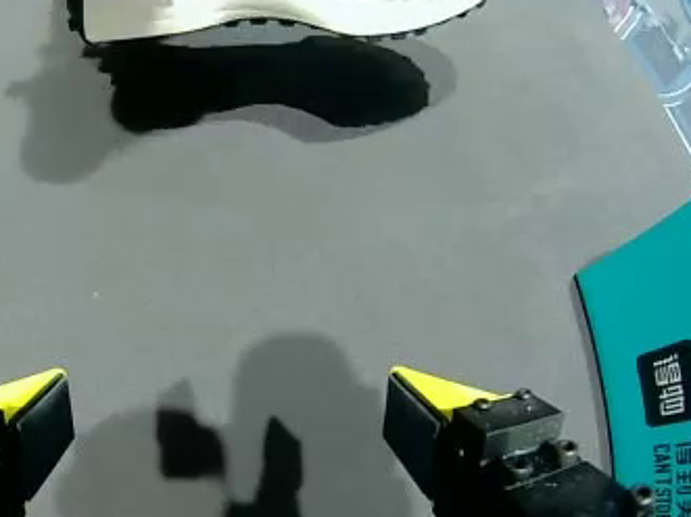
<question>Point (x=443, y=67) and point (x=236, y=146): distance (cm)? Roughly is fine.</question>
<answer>Around 22 cm, point to point.</answer>
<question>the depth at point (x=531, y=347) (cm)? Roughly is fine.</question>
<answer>Point (x=531, y=347) sits about 30 cm away.</answer>
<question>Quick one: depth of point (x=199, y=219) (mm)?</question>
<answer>It's 273 mm away.</answer>
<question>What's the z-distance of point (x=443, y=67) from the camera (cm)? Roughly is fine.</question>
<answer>It's about 38 cm away.</answer>
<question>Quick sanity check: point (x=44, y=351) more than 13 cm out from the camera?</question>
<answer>yes</answer>
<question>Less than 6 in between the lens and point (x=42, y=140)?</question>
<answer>no</answer>
